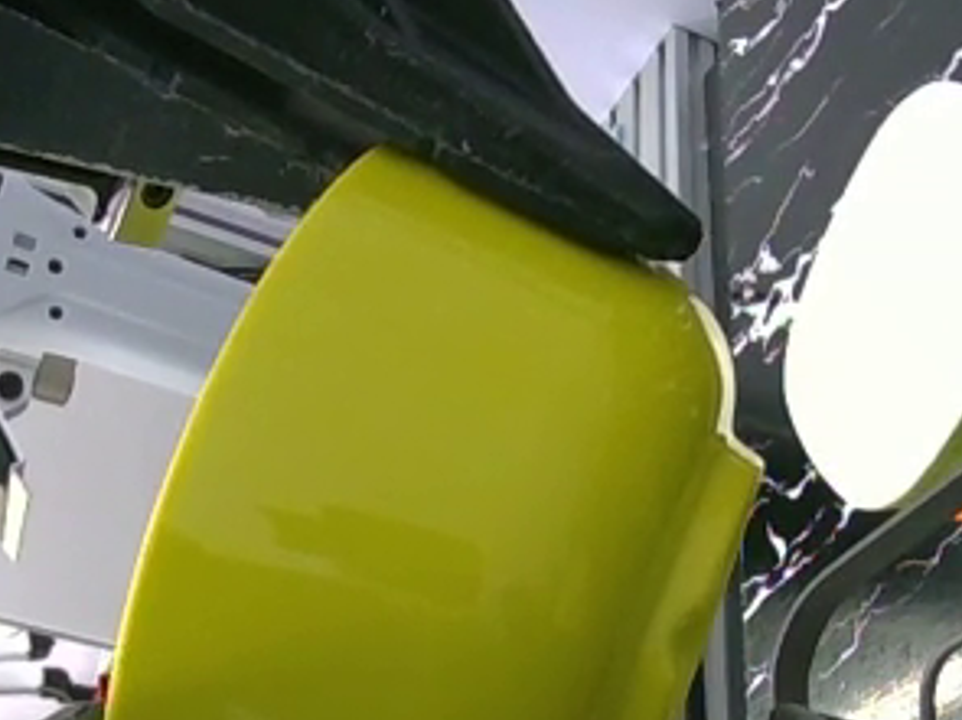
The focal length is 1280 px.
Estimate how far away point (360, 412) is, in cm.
12.7
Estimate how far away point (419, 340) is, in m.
0.130
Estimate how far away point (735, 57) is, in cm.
69.0
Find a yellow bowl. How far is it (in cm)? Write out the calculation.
Pixel: (451, 509)
Edge pixels: (164, 493), (682, 692)
Apparent size = √((682 - 164)² + (692 - 493)²) = 555 px
Physical size ≈ 6.1 cm
Depth = focal length · physical size / apparent size = 1280 · 6.1 / 555 = 14.1 cm
